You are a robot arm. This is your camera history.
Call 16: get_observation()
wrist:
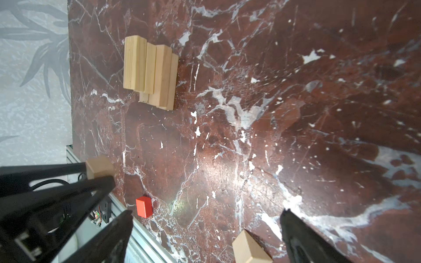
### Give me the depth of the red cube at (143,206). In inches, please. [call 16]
11.0

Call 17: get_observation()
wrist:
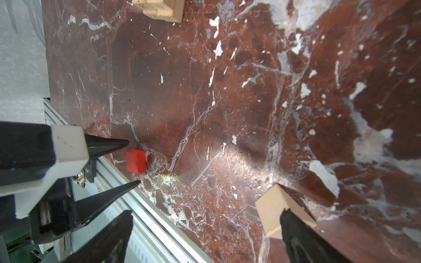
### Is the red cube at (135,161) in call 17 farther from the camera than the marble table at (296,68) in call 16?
Yes.

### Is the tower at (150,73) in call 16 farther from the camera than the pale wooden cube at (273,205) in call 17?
Yes.

